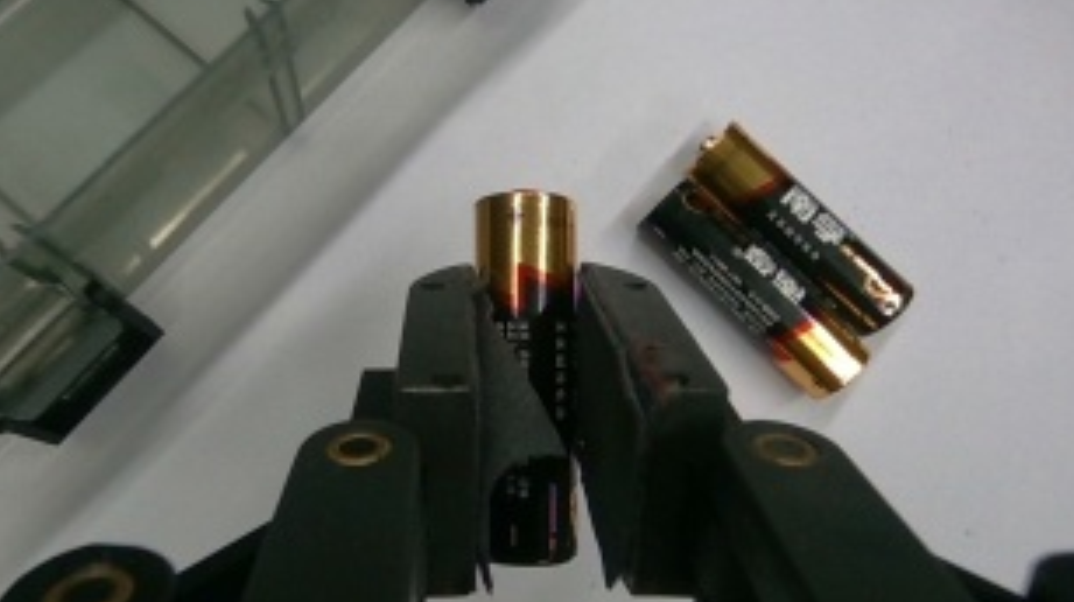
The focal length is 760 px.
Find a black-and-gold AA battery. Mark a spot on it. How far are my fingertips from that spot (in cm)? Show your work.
Where the fingertips would meet: pixel (521, 338), depth ≈ 11.2 cm
Black-and-gold AA battery: pixel (764, 197), depth ≈ 14.5 cm
Ahead = object depth − fingertip depth = 14.5 − 11.2 = 3.3 cm
Right of the fingertips ≈ 5.0 cm
Down from the fingertips ≈ -2.5 cm
Straight-line distance = √(ahead² + right² + down²) = √(3.3² + 5.0² + (-2.5)²) = 6.5 cm
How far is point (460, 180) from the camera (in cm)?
15.3
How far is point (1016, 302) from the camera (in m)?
0.159
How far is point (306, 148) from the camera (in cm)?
15.1
